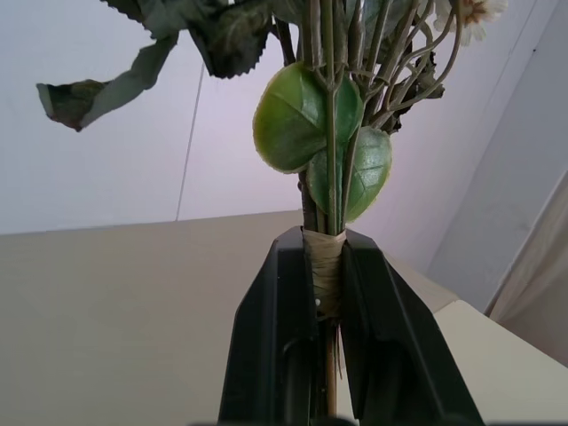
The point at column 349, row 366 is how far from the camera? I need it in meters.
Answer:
0.074 m.
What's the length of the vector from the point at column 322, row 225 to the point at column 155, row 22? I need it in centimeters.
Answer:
6.6 cm.
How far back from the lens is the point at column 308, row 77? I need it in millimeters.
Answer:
79 mm.
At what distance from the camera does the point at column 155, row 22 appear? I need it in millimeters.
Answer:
87 mm.
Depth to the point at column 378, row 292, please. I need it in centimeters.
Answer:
7.0 cm.
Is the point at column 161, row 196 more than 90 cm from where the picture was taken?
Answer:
No.
